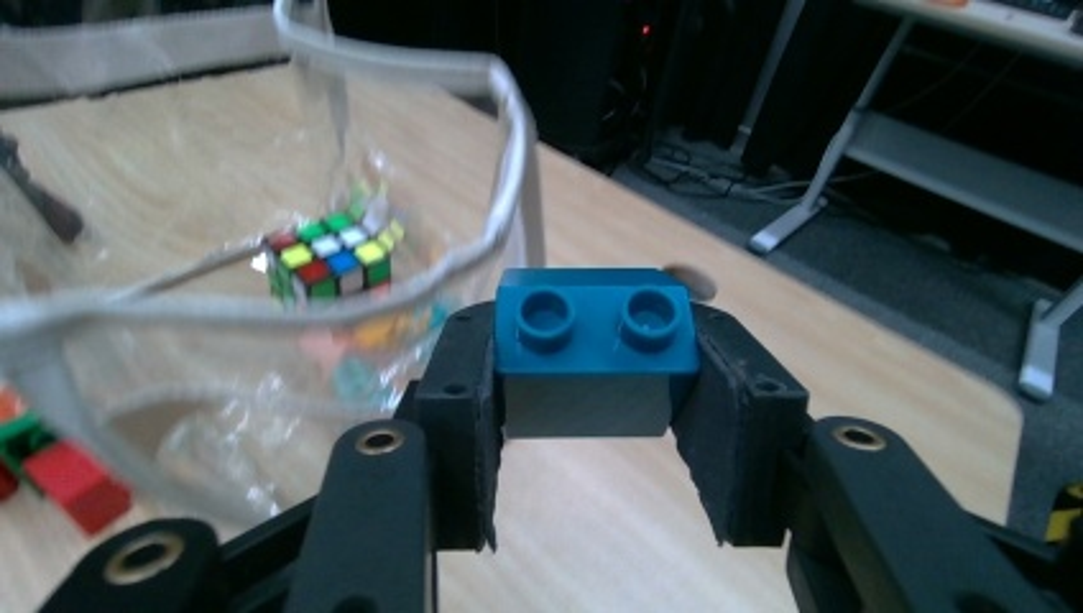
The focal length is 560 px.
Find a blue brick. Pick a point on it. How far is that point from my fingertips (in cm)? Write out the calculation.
Where the fingertips would meet: at (584, 349), depth: about 11.2 cm
Blue brick: at (596, 353), depth: about 8.5 cm
Ahead = object depth - fingertip depth = 8.5 - 11.2 = -2.7 cm
Right of the fingertips: about 0.0 cm
Down from the fingertips: about -0.1 cm
Straight-line distance = sqrt(ahead^2 + right^2 + down^2) = sqrt((-2.7)^2 + 0.0^2 + (-0.1)^2) = 2.7 cm
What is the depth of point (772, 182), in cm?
208.4
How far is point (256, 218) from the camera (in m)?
0.437
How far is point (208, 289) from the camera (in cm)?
37.1
